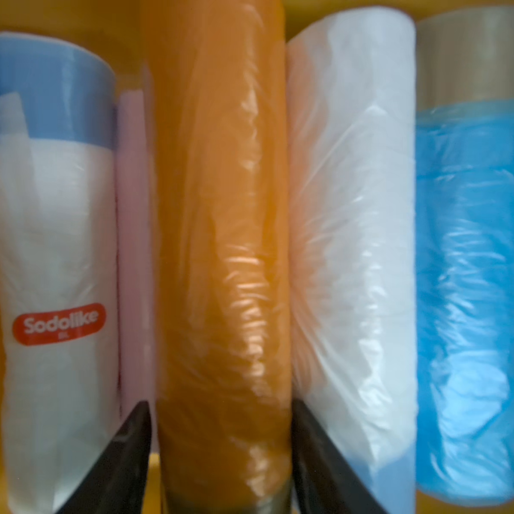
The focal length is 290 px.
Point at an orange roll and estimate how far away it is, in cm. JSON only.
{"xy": [213, 45], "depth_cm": 6.7}
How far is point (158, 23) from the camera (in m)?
0.07
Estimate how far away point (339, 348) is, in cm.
8.2
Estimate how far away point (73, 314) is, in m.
0.10
